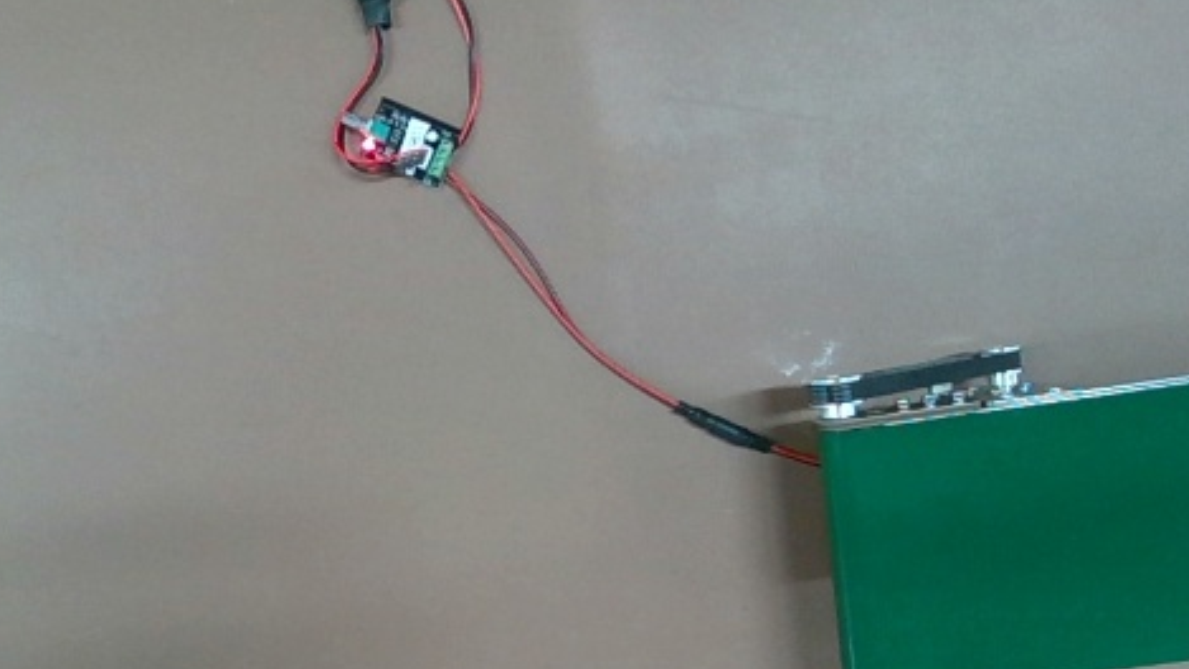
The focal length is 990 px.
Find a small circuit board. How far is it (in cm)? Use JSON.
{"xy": [422, 140], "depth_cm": 54.8}
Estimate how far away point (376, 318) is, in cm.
57.4
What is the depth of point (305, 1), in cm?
55.1
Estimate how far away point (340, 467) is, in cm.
58.7
